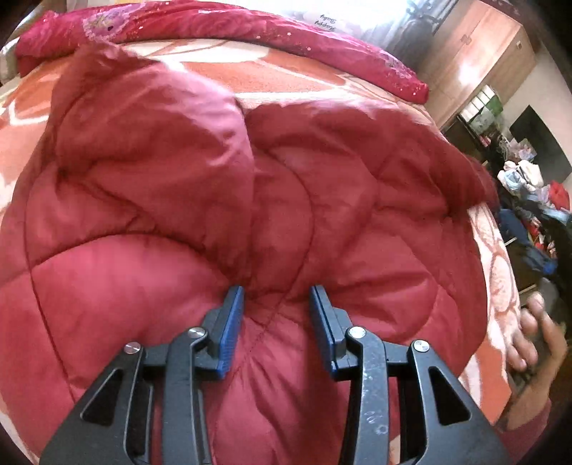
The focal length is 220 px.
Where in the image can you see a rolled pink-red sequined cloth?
(214, 25)

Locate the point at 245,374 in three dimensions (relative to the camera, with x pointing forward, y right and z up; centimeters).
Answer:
(9.1, -1.4, -6.8)

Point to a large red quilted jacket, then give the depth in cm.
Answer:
(178, 161), 9.3 cm

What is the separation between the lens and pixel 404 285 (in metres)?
0.114

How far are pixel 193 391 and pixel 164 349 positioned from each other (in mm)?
27

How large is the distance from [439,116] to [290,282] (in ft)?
7.077

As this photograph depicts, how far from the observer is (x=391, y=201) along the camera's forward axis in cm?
13.2

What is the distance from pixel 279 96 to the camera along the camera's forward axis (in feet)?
1.169

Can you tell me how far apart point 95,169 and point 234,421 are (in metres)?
0.143

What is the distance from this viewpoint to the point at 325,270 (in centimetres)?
11.5

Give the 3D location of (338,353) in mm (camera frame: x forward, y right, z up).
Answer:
(68, 23, -43)

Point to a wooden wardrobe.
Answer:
(475,60)

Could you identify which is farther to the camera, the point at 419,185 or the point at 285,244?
the point at 419,185

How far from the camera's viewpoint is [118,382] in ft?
0.159

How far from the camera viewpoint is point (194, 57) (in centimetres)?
36.5

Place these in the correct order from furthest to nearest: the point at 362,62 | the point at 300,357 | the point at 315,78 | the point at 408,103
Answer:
the point at 408,103 → the point at 362,62 → the point at 315,78 → the point at 300,357

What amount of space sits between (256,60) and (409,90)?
0.706 m

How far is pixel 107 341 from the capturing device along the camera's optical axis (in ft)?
0.231

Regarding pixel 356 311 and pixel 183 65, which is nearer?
pixel 356 311

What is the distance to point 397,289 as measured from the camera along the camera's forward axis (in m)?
0.113
